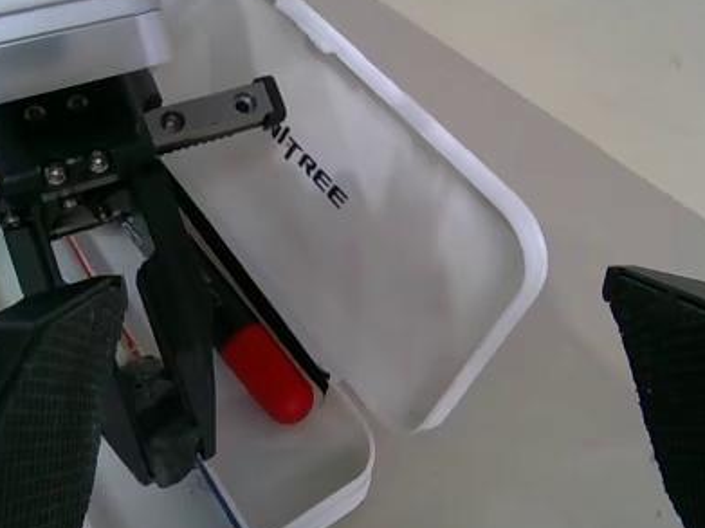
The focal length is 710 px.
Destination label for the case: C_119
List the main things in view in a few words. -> White case, black and red object, robot gripper, pale surface
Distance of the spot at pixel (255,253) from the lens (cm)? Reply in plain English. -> Depth: 25.1cm.
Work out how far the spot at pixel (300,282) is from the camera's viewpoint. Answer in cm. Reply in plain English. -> Depth: 23.6cm.
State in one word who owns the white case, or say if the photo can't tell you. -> Unknown
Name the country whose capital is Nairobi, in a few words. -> It is Kenya
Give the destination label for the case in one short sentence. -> The destination label for the case is C_119.
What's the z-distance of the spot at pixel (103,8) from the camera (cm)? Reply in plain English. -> That's 13.2cm.
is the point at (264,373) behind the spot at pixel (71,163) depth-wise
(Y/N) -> Y.
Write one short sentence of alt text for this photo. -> A black mechanical gripper reaches into an open white case on a pale surface.
